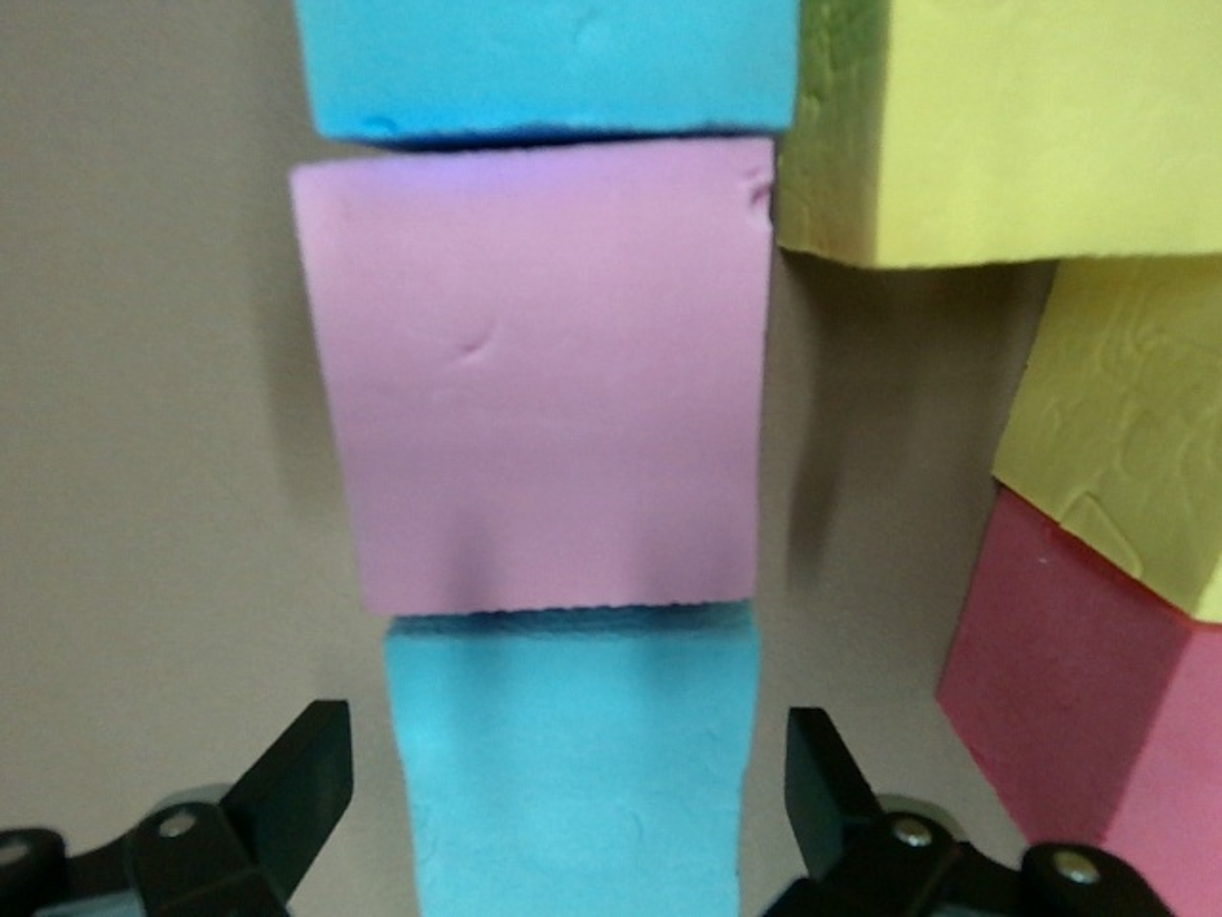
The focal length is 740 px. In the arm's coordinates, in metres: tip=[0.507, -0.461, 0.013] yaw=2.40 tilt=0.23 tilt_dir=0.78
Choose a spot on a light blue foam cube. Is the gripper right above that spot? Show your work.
Light blue foam cube: at (566, 841)
Going straight down, the gripper lands at: (570, 746)
Offset right in the image: about 0.003 m
Offset up in the image: about 0.012 m (measured parallel to the ground, though from here the point appears below the landing spot)
Image right, in the arm's axes = (cos(yaw), sin(yaw)) = (cos(2.40), sin(2.40)) = (-0.737, 0.675)
Image up, in the arm's axes = (-sin(yaw), cos(yaw)) = (-0.675, -0.737)
Move = offset right * image right + offset up * image up = 0.003 * (-0.737, 0.675) + 0.012 * (-0.675, -0.737) = (-0.010, -0.007) m
Target = tip + move = (0.507, -0.461) + (-0.010, -0.007) = (0.497, -0.468) m
Length of the move = sqrt((-0.010)^2 + (-0.007)^2) = 0.012 m
Lined up (within 0.02 m)? 0.012 < 0.02, so yes
